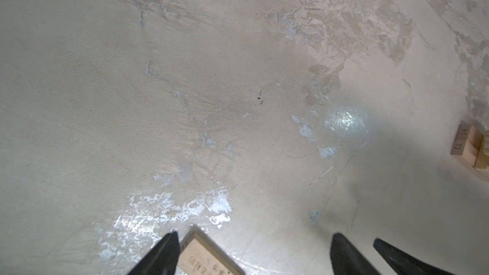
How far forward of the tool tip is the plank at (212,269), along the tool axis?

Approx. 0.044 m

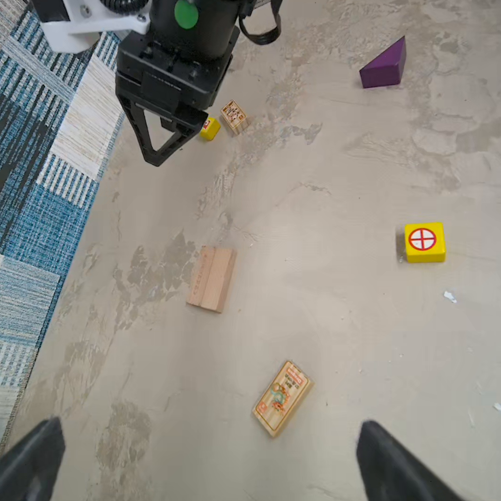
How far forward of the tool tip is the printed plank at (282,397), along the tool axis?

Approx. 0.138 m

